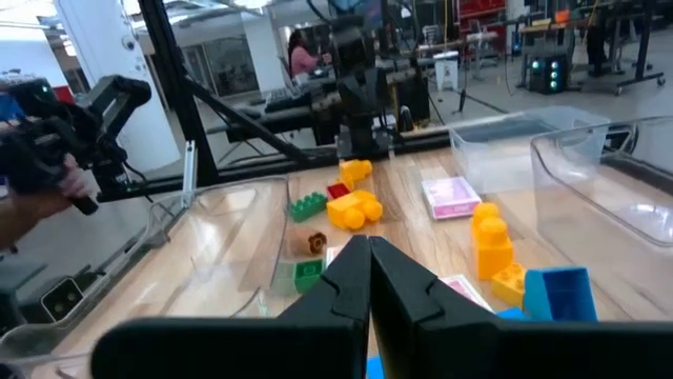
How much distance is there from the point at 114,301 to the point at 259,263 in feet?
0.602

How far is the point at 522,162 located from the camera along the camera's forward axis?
0.511 m

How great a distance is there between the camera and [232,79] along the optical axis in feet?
16.128

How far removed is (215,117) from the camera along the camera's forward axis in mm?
810

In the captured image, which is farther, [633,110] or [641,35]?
[641,35]

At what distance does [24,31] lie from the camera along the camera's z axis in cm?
442.2

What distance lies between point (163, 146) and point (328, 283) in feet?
14.828

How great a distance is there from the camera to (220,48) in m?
4.785

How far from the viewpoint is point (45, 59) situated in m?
4.549

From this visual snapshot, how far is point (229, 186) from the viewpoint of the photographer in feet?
2.491

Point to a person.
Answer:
(302, 63)

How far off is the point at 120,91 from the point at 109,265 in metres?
0.308

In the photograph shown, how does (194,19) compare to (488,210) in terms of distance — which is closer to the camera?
(488,210)

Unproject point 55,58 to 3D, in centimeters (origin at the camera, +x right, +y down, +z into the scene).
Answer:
(-380.8, -180.1, 457.1)

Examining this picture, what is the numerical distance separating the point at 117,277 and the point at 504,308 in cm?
48.7

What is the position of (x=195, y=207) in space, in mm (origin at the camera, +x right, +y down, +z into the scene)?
(-280, 32, 672)

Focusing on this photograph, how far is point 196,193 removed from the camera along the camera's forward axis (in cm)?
72.3
